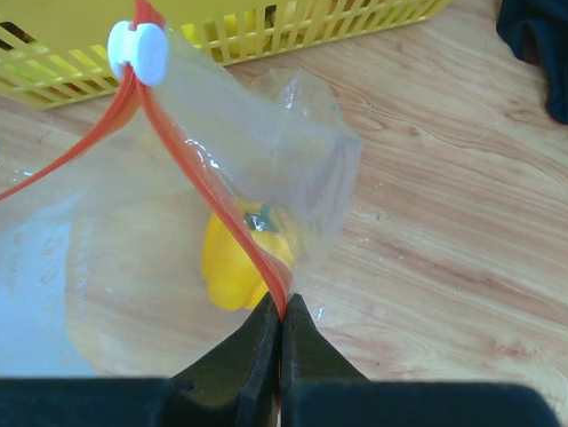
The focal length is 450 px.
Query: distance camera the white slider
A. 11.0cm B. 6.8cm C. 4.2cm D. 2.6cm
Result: A
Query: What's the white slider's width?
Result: 1.5cm
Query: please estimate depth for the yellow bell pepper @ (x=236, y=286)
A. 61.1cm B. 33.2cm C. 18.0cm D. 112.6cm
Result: B
